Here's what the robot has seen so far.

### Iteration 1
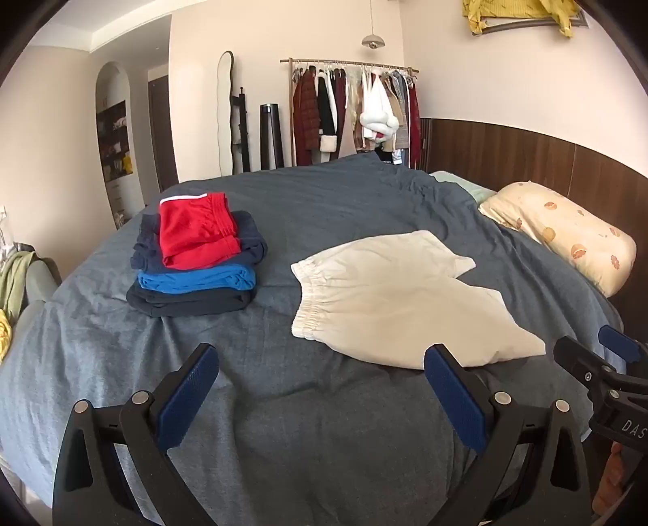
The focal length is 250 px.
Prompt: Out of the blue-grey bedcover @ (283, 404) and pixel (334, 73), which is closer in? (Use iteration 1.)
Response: the blue-grey bedcover @ (283, 404)

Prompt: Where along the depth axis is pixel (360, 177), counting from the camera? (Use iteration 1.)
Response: roughly 1.29 metres


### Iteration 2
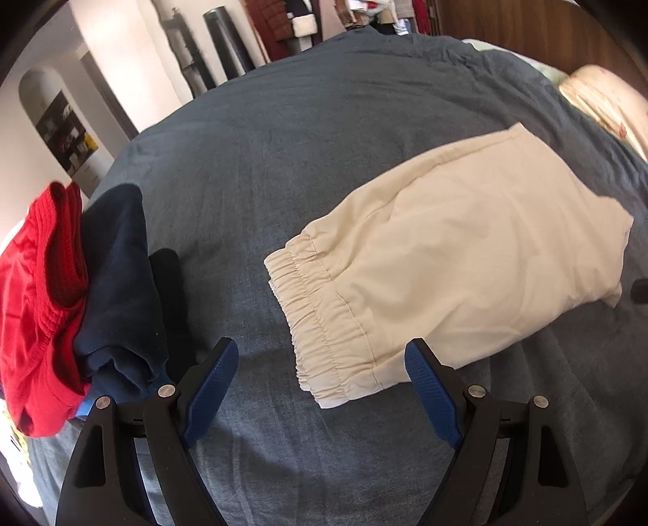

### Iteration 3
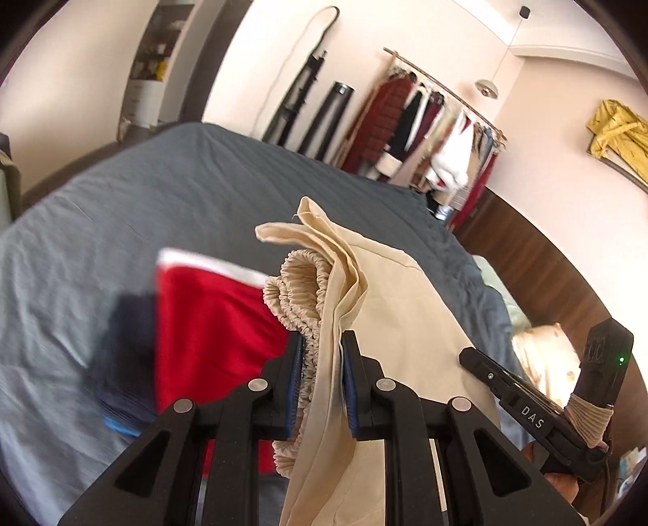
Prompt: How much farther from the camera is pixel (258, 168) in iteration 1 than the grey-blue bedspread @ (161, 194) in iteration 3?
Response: 1.39 metres

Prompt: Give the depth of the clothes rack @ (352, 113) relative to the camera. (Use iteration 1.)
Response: roughly 1.44 metres

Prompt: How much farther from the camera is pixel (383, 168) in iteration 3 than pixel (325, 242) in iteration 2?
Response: 1.08 metres

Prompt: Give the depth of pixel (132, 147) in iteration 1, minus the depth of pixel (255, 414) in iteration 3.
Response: 2.22 metres

